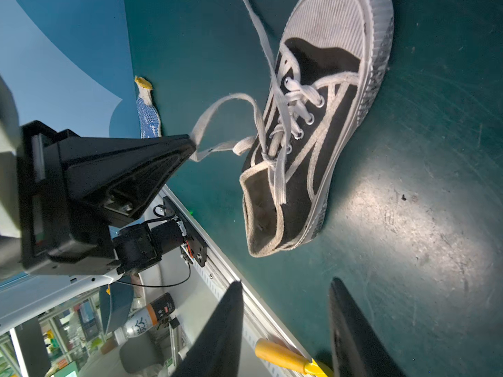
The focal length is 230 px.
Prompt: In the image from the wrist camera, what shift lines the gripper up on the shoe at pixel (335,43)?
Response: 41 mm right / 81 mm up.

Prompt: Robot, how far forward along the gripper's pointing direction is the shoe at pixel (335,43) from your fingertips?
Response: Roughly 122 mm.

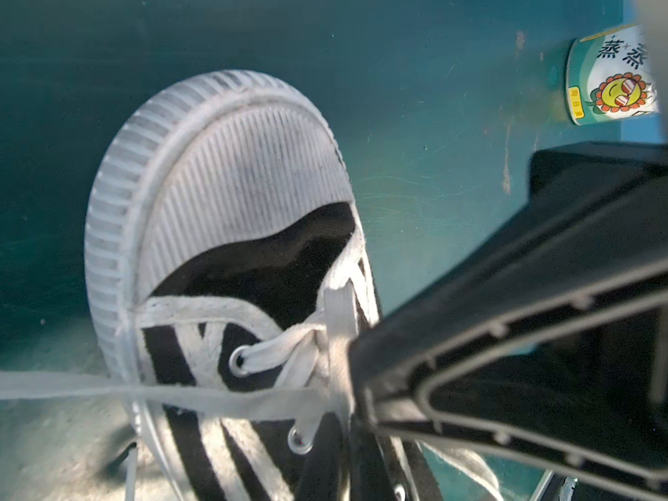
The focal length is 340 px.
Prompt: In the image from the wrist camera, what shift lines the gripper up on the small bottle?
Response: 242 mm right / 55 mm up.

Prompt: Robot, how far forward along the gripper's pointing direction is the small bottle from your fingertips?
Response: Roughly 260 mm.

